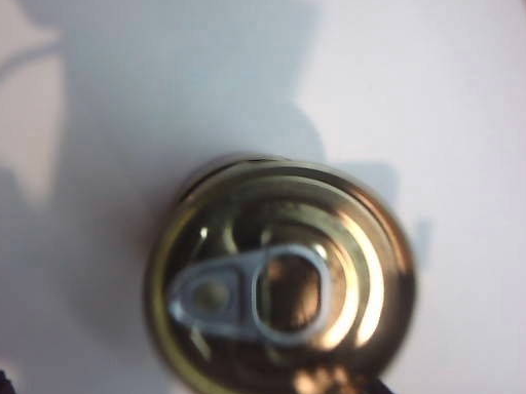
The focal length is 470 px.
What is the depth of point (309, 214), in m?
0.088
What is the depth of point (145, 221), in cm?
15.8
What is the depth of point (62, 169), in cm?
15.3
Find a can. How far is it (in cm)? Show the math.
Location: (279, 289)
Endpoints: (162, 232), (398, 346)
Size in pixels = √((398 - 162)² + (346 - 232)²) = 262 px
Physical size ≈ 5.2 cm
Distance from the camera = focal length · physical size / size in pixels = 470 · 5.2 / 262 = 9.3 cm
